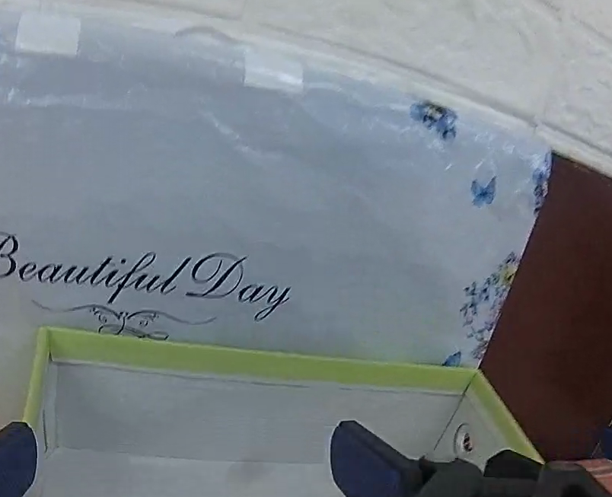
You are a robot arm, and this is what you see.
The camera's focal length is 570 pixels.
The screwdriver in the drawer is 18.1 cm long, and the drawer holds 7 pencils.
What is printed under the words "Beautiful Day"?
A decorative swirl
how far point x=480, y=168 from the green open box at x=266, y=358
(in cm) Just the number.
16.4
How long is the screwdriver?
18.1 cm
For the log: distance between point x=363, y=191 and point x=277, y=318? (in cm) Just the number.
8.4
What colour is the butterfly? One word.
Blue
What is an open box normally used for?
Holding or storing things
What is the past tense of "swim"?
Swam
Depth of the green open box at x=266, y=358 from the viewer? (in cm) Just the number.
31.5
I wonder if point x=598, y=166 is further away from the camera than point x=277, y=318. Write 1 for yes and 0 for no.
1
